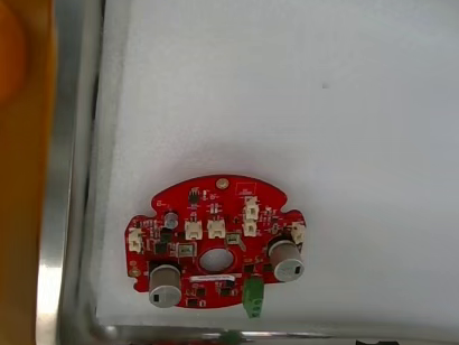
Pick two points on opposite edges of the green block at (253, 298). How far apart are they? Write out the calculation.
Physical size ≈ 2.2 cm
Edges: (253, 276), (253, 317)
Size in the image = 317 − 276 = 41 px
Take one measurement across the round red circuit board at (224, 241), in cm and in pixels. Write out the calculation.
Physical size ≈ 8.8 cm
Edges: (125, 241), (302, 241)
Size in the image = 302 − 125 = 177 px
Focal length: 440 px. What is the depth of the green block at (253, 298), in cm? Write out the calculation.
Depth = focal length × physical size / size in the image = 440 × 2.2 / 41 = 23.6 cm
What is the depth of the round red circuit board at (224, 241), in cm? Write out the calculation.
Depth = focal length × physical size / size in the image = 440 × 8.8 / 177 = 21.9 cm
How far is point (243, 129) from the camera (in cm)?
21.9
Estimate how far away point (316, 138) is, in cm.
22.9
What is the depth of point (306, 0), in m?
0.20
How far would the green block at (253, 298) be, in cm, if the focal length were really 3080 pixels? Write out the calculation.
Depth = focal length × physical size / size in the image = 3080 × 2.2 / 41 = 165.3 cm
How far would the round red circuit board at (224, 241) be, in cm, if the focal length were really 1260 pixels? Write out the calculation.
Depth = focal length × physical size / size in the image = 1260 × 8.8 / 177 = 62.6 cm
